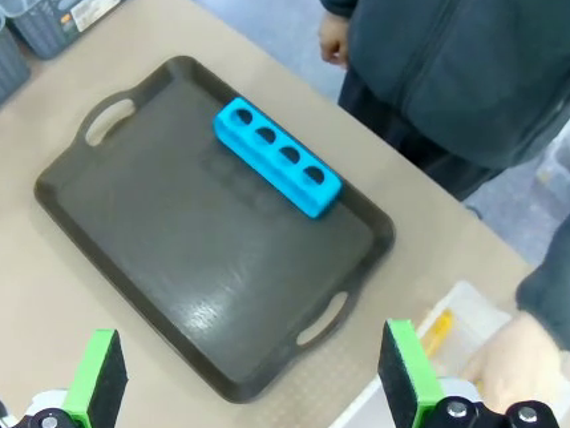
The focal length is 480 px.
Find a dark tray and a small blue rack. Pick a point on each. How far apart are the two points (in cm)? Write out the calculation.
Dark tray: pixel (222, 263), depth ≈ 57.8 cm
Small blue rack: pixel (246, 130), depth ≈ 57.2 cm
Offset in the image plane ≈ 16.2 cm
Depth offset = 57.8 - 57.2 = 0.6 cm
Straight-line distance = sqrt(offset in the image plane^2 + depth offset^2) = sqrt(16.2^2 + 0.6^2) = 16.2 cm
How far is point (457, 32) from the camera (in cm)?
49.2
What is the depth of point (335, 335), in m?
0.549
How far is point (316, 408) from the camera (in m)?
0.521
